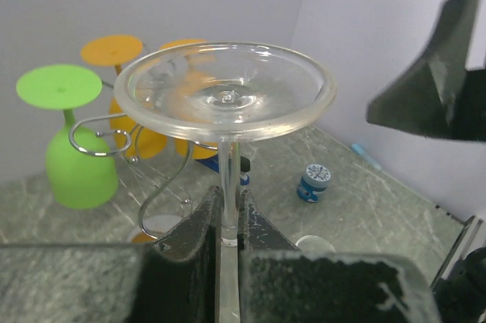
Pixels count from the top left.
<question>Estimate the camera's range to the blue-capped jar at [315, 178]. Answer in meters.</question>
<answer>0.669 m.</answer>
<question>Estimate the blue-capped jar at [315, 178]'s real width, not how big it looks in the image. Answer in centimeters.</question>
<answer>5.9 cm.</answer>
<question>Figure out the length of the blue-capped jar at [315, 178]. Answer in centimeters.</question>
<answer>9.2 cm.</answer>
